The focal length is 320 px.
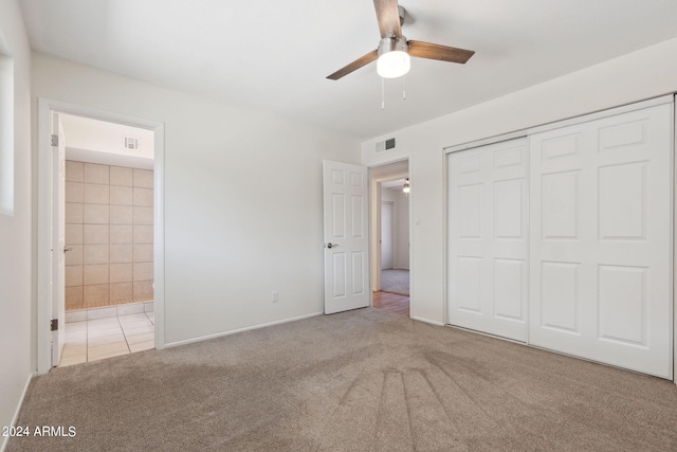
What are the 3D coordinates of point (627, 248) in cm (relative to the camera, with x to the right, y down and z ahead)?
(229, 18, 252)

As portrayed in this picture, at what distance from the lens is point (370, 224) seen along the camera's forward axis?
484 centimetres

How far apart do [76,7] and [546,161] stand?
3793mm

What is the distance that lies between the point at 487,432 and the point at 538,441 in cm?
25

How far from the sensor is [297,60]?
259cm

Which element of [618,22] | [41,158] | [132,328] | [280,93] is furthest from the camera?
[132,328]

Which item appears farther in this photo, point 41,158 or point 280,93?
point 280,93

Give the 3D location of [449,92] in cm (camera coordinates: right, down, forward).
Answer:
(110, -132, 315)

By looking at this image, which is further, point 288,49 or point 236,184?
point 236,184

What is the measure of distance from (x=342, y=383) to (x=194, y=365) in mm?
1279

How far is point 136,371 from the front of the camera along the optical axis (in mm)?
2547

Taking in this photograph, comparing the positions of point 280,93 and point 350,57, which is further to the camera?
point 280,93

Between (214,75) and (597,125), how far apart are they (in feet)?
10.9

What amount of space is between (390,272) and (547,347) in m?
5.98

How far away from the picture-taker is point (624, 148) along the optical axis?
2533 mm

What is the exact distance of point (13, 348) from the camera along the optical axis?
6.07 ft

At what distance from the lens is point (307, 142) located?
13.7 ft

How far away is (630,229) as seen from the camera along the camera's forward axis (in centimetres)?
250

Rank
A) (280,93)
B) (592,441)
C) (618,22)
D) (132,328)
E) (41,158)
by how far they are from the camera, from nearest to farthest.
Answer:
(592,441) → (618,22) → (41,158) → (280,93) → (132,328)

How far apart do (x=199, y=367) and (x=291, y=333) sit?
105cm

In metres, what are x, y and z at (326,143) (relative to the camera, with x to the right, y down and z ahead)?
(-0.17, -1.14, 4.38)

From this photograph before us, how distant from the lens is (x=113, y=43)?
2.37 m

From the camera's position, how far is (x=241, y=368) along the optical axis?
258 cm
